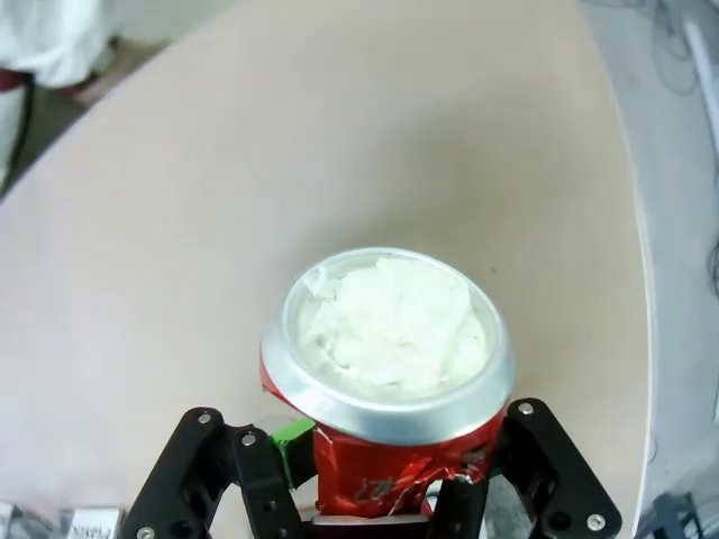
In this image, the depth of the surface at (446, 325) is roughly 10 centimetres.
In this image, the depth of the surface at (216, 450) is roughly 10 centimetres.
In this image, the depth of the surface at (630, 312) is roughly 22 centimetres.
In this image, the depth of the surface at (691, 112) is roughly 83 centimetres.
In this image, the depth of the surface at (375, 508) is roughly 9 centimetres.
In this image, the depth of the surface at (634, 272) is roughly 21 centimetres.
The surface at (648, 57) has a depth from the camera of 80 centimetres.
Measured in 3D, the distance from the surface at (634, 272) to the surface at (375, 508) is 21 centimetres.
